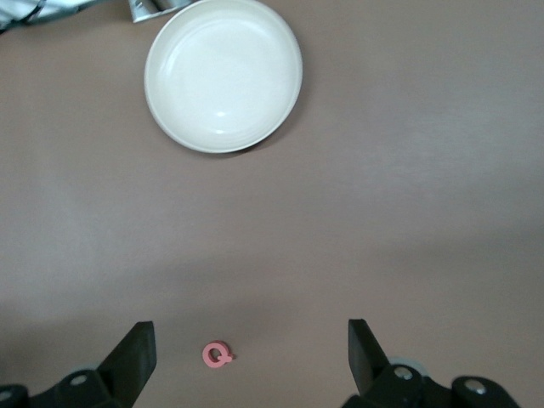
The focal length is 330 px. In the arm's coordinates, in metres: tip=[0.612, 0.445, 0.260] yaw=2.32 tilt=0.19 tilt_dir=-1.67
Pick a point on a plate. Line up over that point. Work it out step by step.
Plate: at (223, 65)
Spot straight below the gripper: (289, 257)
Error right in the image ≈ -0.083 m
Error up in the image ≈ 0.252 m
Image right, in the arm's axes = (cos(yaw), sin(yaw)) = (cos(2.32), sin(2.32)) = (-0.681, 0.732)
Image up, in the arm's axes = (-sin(yaw), cos(yaw)) = (-0.732, -0.681)
Move = error right * image right + error up * image up = -0.083 * (-0.681, 0.732) + 0.252 * (-0.732, -0.681) = (-0.128, -0.232) m
Goal = tip + move = (0.612, 0.445) + (-0.128, -0.232) = (0.484, 0.213) m
Length of the move = sqrt((-0.128)^2 + (-0.232)^2) = 0.265 m
Lined up already (within 0.02 m)? 0.265 >= 0.02, so no
